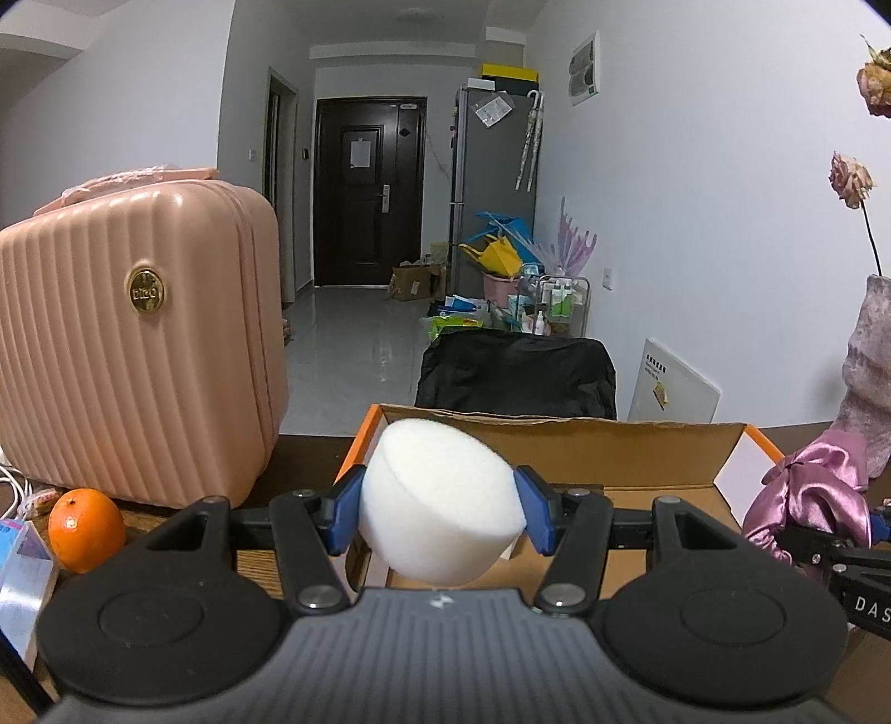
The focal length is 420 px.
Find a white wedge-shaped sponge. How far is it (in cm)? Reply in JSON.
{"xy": [440, 511], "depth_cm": 11.4}
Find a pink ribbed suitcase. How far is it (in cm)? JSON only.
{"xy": [143, 383], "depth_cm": 21.1}
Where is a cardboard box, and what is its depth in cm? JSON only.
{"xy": [713, 466], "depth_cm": 31.6}
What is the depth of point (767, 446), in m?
0.27
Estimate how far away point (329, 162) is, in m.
3.94
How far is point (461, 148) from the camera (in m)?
2.44
